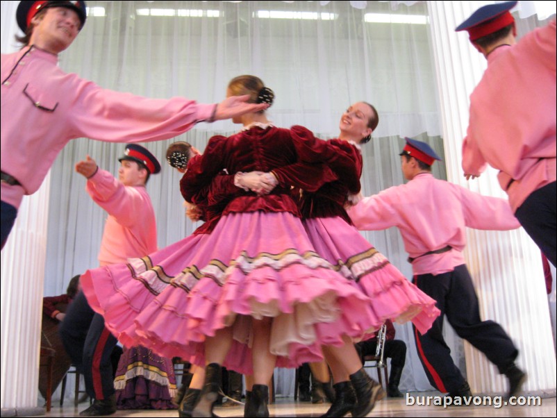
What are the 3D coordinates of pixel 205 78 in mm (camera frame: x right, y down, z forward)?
(-804, -1429, 6281)

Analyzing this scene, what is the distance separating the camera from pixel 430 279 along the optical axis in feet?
11.5

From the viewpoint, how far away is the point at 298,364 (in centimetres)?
257

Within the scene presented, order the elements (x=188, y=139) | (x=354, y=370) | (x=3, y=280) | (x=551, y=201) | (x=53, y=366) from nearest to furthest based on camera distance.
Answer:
(x=551, y=201), (x=354, y=370), (x=3, y=280), (x=53, y=366), (x=188, y=139)

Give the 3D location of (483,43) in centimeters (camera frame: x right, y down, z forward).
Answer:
(80, -64, 223)

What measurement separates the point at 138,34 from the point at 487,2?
4181 millimetres

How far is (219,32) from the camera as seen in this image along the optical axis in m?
6.37

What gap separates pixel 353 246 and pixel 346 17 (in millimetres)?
4793

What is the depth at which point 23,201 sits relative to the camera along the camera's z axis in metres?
3.19

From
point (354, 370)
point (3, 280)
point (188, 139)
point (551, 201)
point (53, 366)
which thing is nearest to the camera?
point (551, 201)

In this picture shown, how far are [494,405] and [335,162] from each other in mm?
1515

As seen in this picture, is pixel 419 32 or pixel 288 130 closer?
pixel 288 130

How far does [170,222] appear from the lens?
6117 millimetres

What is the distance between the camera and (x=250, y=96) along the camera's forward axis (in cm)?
272

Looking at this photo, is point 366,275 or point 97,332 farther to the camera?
point 97,332

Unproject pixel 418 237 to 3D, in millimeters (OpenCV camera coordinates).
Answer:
(880, 177, 3598)

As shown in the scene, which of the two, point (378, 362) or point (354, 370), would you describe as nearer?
point (354, 370)

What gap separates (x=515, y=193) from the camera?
203 cm

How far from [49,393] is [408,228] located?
115 inches

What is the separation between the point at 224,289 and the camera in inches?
84.8

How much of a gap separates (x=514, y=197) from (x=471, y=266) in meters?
1.72

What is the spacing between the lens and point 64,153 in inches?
245

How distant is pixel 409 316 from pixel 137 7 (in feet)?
17.5
